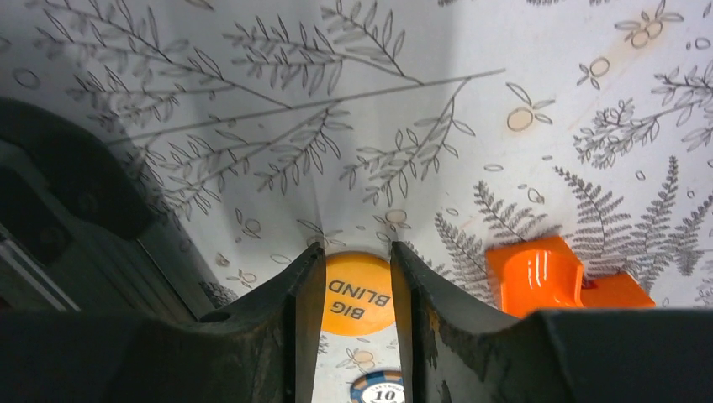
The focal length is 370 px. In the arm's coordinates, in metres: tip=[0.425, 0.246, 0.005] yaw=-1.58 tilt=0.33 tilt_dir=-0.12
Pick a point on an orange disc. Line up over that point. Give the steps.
Orange disc: pixel (357, 300)
Where the gripper would land: (357, 248)
Offset right in the image ≈ -0.001 m
Offset up in the image ≈ -0.026 m
Image right, in the arm's axes = (cos(yaw), sin(yaw)) = (cos(-1.58), sin(-1.58)) = (-0.009, -1.000)
Image up, in the arm's axes = (-sin(yaw), cos(yaw)) = (1.000, -0.009)
Move = offset right × image right + offset up × image up = -0.001 × (-0.009, -1.000) + (-0.026) × (1.000, -0.009) = (-0.026, 0.001) m
New position = tip + move = (0.425, 0.246) + (-0.026, 0.001) = (0.399, 0.247) m
Length of the move = √((-0.026)² + 0.001²) = 0.026 m
Lined up to begin with (within 0.02 m)? 0.026 ≥ 0.02, so no
